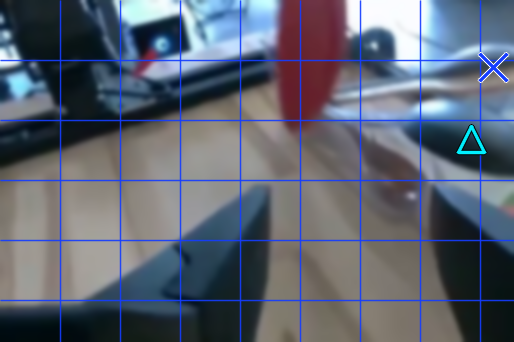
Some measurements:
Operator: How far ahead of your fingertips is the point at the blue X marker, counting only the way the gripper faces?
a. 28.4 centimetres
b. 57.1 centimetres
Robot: a
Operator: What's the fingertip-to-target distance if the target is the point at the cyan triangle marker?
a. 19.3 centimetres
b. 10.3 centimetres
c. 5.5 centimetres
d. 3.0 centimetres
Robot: a
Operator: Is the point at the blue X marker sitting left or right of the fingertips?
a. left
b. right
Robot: b
